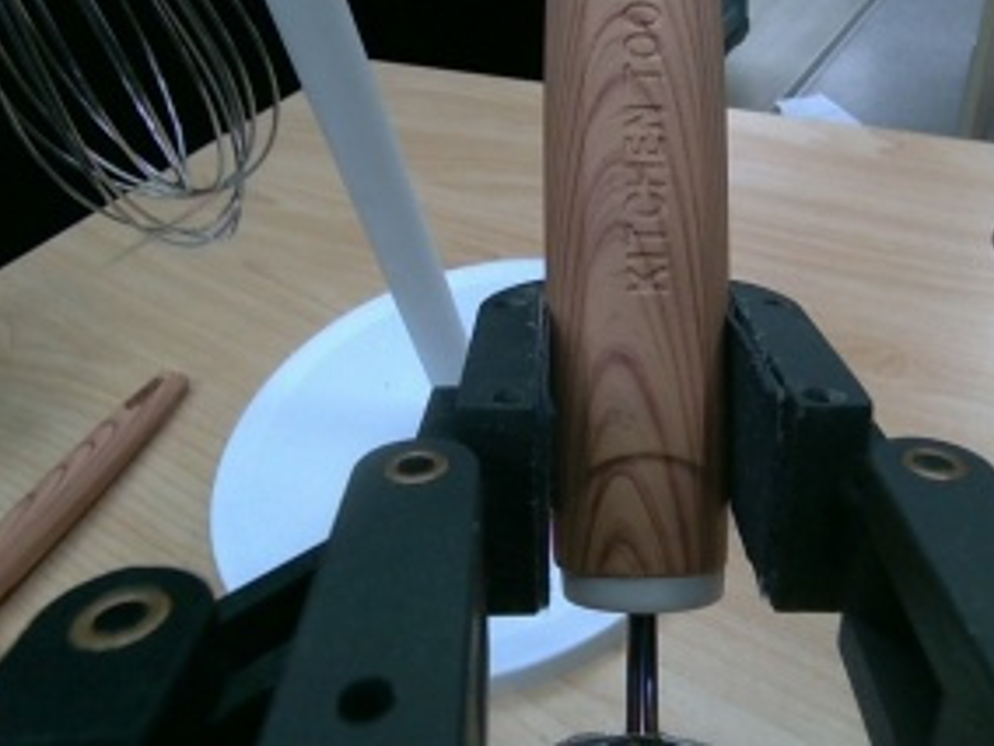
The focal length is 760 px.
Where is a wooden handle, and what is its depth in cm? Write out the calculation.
Location: (635, 43)
Endpoints: (547, 259), (726, 259)
Size in the image = 726 − 547 = 179 px
Physical size ≈ 2.2 cm
Distance from the camera = focal length × physical size ÷ size in the image = 760 × 2.2 ÷ 179 = 9.3 cm
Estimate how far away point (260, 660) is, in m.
0.064
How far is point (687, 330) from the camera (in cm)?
9.2
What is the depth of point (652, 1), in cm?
9.5
